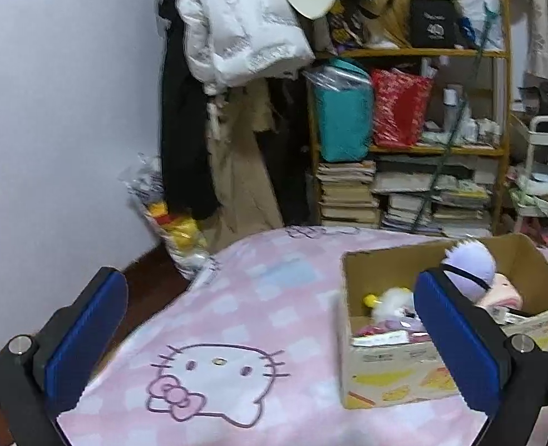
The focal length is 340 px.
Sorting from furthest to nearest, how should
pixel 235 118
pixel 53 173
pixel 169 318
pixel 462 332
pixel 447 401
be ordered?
pixel 235 118
pixel 53 173
pixel 169 318
pixel 447 401
pixel 462 332

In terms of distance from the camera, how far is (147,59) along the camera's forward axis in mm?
1132

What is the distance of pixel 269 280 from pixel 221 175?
2.286 feet

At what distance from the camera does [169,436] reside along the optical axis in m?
0.31

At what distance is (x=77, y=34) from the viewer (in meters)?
0.86

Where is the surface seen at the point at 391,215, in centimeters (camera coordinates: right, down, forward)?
(42.6, -1.8, 119.6)

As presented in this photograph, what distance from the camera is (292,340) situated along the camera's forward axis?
42.2 cm

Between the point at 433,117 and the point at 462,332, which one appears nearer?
the point at 462,332

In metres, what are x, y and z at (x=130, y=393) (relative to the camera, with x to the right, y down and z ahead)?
(-0.173, 0.217, 0.363)

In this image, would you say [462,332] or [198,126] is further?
[198,126]

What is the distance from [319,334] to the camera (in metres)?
0.42

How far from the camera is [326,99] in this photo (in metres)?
1.02

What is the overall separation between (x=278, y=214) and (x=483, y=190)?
757 millimetres

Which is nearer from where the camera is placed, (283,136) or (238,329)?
(238,329)

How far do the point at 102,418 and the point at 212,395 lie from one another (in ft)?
0.46

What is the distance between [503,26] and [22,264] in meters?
1.67

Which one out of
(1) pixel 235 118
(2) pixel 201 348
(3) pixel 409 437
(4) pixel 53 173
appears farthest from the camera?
(1) pixel 235 118

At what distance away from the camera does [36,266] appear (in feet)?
2.94

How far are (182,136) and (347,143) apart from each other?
0.54 meters

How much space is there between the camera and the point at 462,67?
107.2cm

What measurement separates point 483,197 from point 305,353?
39.02 inches

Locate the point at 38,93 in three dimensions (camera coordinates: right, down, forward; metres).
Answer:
(-0.717, -0.360, 0.803)

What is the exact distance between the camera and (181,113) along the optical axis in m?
1.03
